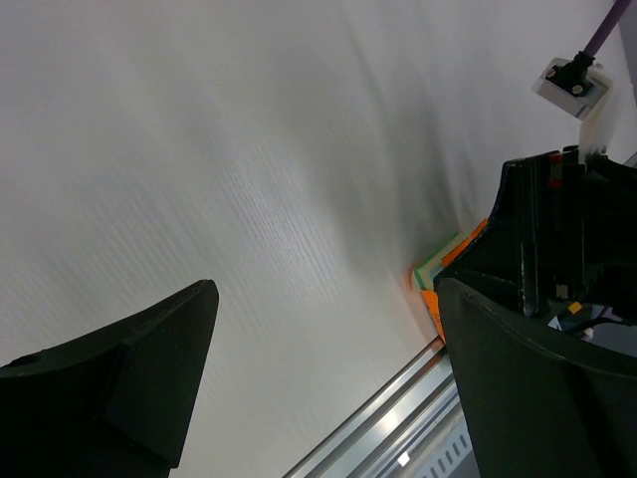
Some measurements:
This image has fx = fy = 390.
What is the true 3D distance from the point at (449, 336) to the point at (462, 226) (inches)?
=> Around 10.4 in.
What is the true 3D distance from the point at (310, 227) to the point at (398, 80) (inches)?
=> Around 6.0 in.
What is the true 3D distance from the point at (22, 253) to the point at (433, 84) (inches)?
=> Around 13.4 in.
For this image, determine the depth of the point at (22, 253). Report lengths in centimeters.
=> Maybe 21.7 cm.
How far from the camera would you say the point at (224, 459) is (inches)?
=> Maybe 10.9 in.
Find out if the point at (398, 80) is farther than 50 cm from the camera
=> no
